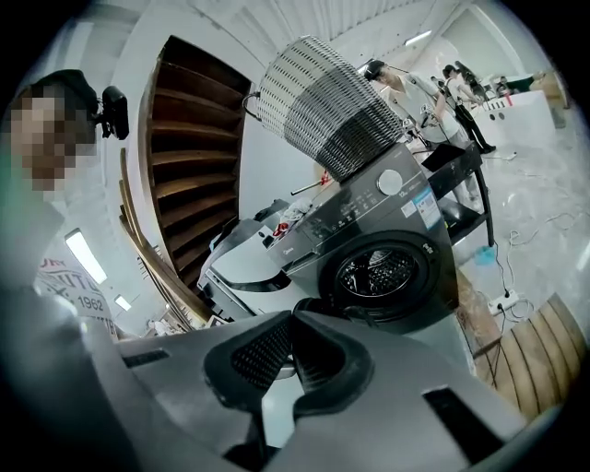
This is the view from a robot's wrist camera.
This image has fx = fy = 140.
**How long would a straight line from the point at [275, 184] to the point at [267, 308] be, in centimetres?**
145.2 cm

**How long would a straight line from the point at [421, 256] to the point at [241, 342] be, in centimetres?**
53.9 cm

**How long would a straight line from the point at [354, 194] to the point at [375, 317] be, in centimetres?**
55.0 cm

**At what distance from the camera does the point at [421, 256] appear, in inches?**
14.3 in

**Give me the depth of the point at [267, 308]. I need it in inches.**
32.3 in

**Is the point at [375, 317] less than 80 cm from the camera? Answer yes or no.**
yes

